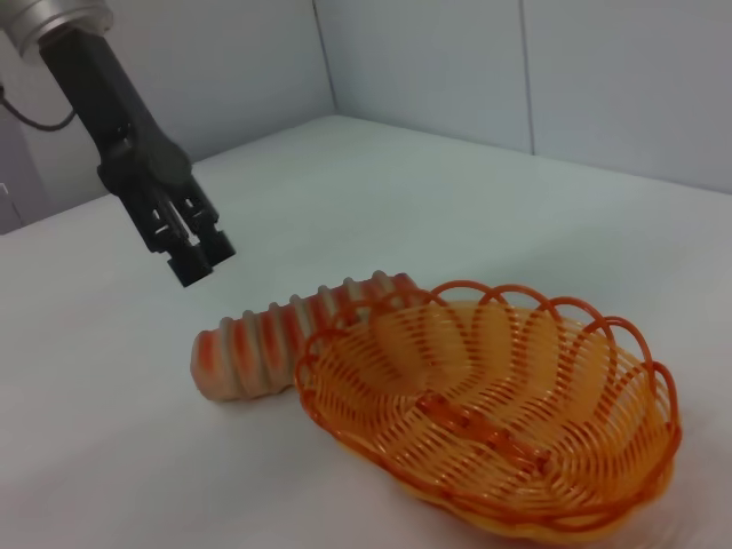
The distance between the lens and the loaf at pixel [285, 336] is 16 inches.
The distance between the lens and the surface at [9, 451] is 17 inches.
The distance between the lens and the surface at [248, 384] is 16 inches.
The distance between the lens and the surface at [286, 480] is 14 inches.
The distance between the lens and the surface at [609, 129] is 24 inches.
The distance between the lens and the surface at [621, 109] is 23 inches.
